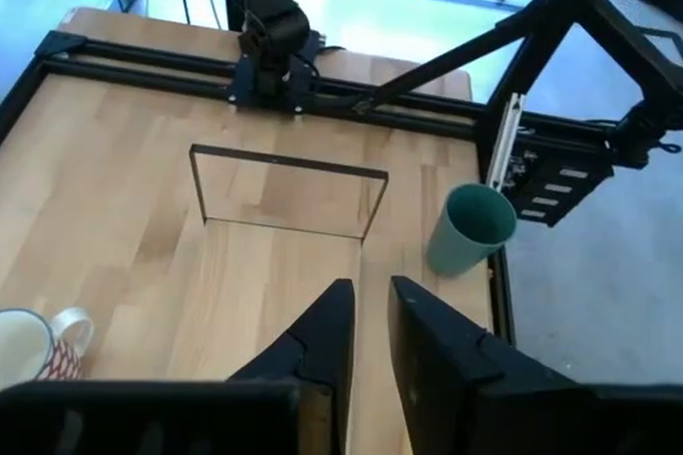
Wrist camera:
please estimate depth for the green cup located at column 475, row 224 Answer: That's 55.5cm.
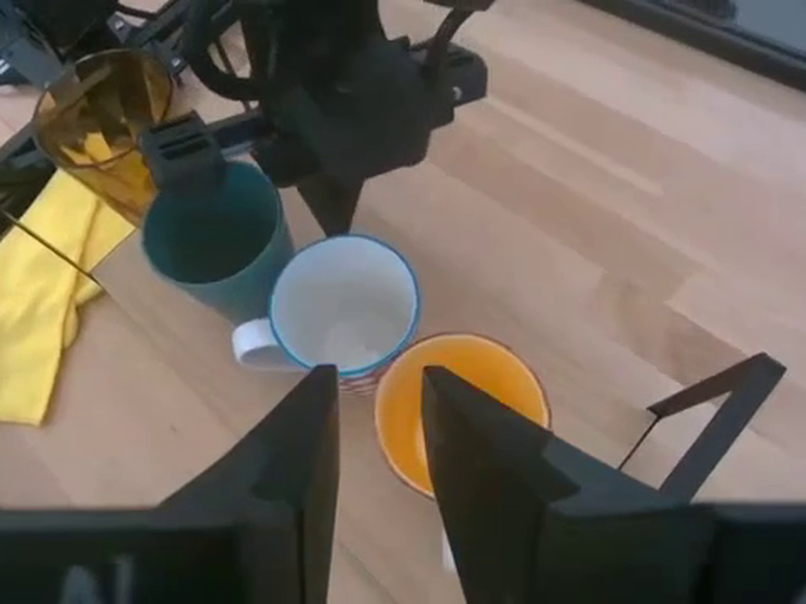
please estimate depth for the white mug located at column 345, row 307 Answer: That's 31.3cm.
